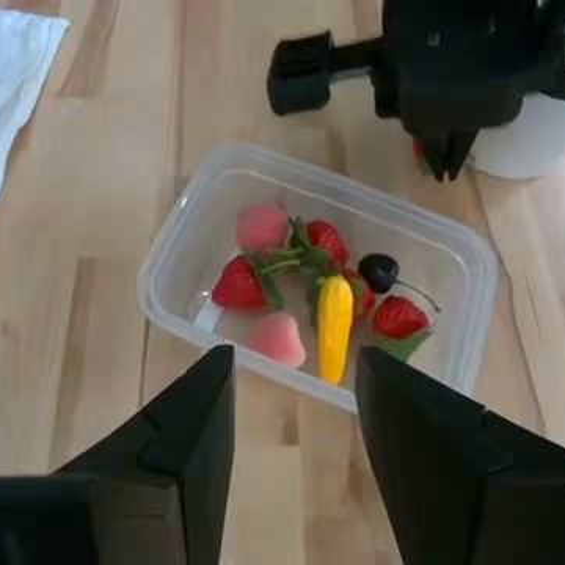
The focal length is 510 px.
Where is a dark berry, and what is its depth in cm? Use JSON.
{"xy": [379, 270], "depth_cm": 30.6}
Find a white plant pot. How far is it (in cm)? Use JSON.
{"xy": [545, 140], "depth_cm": 34.9}
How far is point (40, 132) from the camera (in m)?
0.352
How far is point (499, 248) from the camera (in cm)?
34.8
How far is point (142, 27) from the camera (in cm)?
40.6
